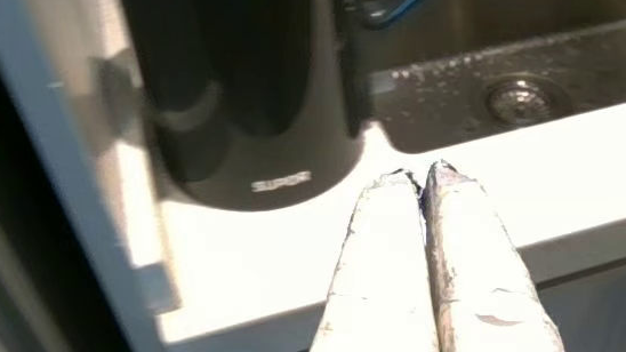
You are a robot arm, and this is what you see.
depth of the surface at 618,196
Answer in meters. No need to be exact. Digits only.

0.45

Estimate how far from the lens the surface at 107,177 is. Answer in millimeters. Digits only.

381

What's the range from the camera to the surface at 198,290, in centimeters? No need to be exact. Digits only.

43

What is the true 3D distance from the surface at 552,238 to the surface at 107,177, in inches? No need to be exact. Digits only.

10

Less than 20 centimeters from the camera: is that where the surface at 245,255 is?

no

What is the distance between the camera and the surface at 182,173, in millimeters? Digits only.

474

